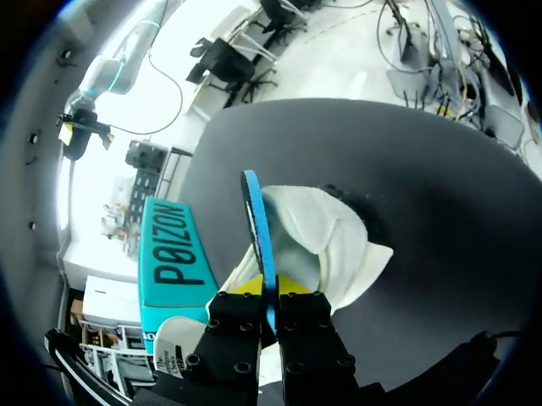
Query: If I'm looking through this camera, how far away is the shoe at (x=334, y=241)?
A: 202mm B: 381mm C: 718mm D: 107mm
Result: D
Query: What's the z-distance of the spot at (x=387, y=340) from the camera?
A: 183mm B: 106mm C: 61mm D: 318mm
Result: B
Query: What is the distance between the camera and the spot at (x=269, y=269)?
A: 170mm B: 42mm C: 67mm D: 107mm
Result: D
